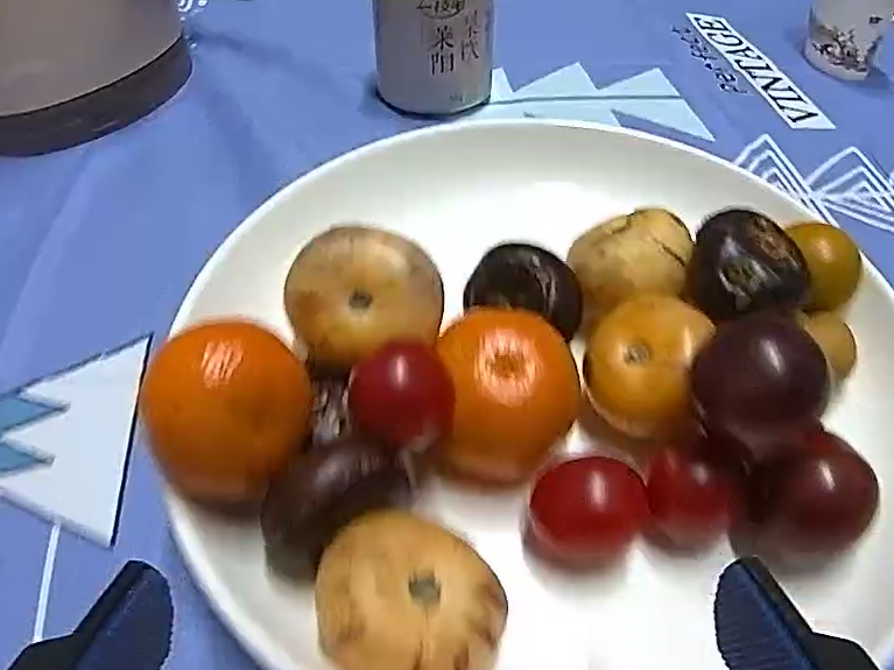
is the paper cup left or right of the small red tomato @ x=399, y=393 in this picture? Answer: Right.
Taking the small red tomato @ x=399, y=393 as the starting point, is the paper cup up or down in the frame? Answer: Up.
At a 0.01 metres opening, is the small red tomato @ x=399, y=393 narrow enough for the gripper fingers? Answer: No.
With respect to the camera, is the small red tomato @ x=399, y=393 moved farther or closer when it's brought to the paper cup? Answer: Farther.
